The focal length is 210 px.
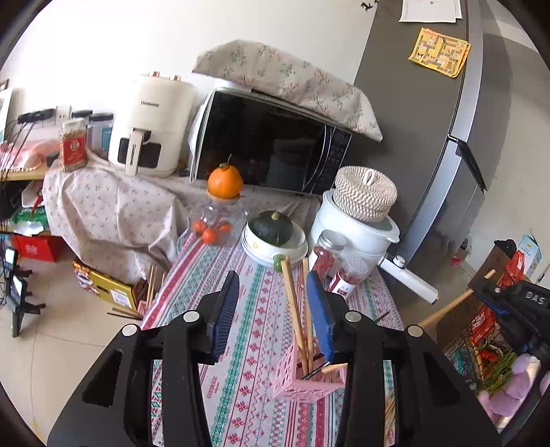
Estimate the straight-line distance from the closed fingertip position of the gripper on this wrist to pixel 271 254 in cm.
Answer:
34.3

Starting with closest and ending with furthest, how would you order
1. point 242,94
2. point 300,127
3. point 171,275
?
point 171,275 < point 242,94 < point 300,127

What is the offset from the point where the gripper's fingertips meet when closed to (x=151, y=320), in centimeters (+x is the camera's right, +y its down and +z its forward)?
(-21.4, 13.2, 16.4)

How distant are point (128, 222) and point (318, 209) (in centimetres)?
64.0

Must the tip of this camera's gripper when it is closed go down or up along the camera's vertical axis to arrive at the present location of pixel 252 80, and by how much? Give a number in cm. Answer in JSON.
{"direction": "up", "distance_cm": 36.6}

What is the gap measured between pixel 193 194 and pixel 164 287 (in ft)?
0.95

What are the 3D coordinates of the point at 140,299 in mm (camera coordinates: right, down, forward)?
(-422, 234, 537)

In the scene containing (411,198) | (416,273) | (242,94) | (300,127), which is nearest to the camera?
(242,94)

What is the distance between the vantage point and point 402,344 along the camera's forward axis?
0.06 metres

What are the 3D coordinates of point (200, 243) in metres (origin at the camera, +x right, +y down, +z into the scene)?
(-0.186, 0.049, 0.510)

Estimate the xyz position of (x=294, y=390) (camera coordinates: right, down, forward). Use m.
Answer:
(0.026, 0.220, 0.218)

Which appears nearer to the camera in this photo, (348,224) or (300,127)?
(348,224)

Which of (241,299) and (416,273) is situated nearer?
(241,299)

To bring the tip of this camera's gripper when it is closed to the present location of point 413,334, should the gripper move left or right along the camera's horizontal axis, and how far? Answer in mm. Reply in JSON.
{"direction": "right", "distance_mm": 53}

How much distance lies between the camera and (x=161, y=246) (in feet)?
1.94

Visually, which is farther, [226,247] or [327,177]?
[327,177]

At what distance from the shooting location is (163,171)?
0.55 meters

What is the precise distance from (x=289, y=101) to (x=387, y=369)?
2.245 feet

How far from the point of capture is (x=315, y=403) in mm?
248

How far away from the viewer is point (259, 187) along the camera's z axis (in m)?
0.63

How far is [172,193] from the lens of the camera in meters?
0.55

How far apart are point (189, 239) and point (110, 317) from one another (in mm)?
429

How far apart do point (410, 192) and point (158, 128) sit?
0.80 m

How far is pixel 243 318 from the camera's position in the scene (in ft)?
1.21

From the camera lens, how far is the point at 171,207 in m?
0.54

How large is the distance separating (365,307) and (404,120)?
0.65 metres

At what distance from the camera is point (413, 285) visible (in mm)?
465
